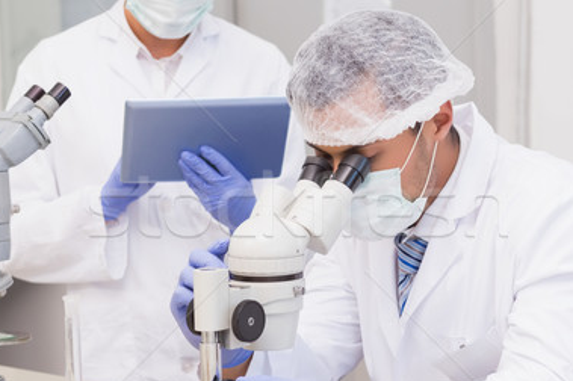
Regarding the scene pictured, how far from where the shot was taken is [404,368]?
180cm

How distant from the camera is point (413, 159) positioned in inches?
65.3

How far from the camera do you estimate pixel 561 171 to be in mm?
1683

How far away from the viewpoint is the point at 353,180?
151cm

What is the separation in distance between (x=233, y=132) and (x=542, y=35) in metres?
1.13

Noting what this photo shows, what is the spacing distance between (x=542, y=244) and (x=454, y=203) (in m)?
0.17

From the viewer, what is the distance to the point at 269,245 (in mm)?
1398

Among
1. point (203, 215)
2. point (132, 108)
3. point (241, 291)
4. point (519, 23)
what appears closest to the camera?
point (241, 291)

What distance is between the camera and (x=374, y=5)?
3.41 m

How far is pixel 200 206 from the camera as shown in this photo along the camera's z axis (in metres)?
2.44

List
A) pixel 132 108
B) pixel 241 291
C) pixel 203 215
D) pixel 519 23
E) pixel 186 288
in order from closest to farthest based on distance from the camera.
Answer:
pixel 241 291 → pixel 186 288 → pixel 132 108 → pixel 203 215 → pixel 519 23

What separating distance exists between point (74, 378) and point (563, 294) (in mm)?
649

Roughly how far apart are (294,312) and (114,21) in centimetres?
128

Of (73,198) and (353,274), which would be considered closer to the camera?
(353,274)

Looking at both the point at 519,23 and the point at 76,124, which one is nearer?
the point at 76,124

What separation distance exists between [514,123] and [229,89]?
88cm

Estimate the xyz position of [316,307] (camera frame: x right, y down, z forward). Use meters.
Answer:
(0.05, 0.20, 1.92)

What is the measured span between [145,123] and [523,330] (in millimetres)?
875

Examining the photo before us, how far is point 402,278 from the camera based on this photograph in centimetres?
180

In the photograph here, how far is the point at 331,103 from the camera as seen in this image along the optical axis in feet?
5.34

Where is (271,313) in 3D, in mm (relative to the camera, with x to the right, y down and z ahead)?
(-19, 153, 1424)

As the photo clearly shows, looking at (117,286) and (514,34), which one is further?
(514,34)

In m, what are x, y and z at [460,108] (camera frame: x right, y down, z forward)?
(0.27, -0.13, 1.80)
